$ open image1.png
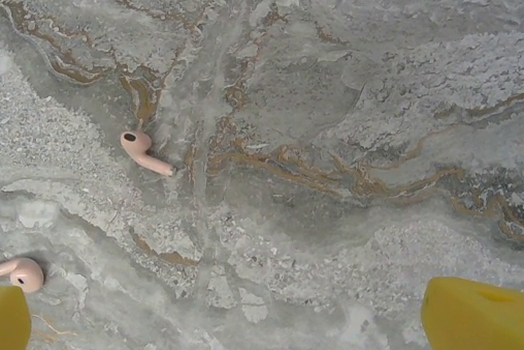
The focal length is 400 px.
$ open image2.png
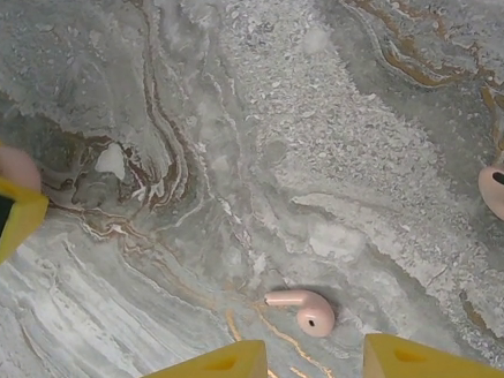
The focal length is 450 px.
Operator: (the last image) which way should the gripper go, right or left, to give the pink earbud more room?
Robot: left
